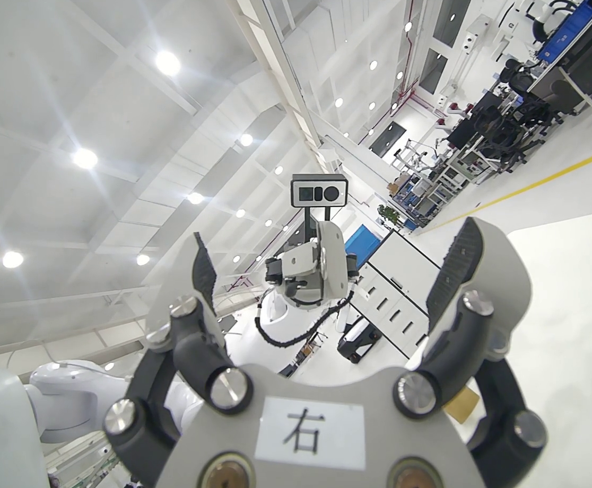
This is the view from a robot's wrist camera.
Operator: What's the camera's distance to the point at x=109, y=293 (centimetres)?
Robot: 391.2
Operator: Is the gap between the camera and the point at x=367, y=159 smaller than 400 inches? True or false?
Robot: True.
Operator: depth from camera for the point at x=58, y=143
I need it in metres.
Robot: 2.261
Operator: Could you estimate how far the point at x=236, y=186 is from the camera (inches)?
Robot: 175.1
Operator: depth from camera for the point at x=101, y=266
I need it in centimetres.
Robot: 361.6
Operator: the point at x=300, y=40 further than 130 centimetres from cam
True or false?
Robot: True.
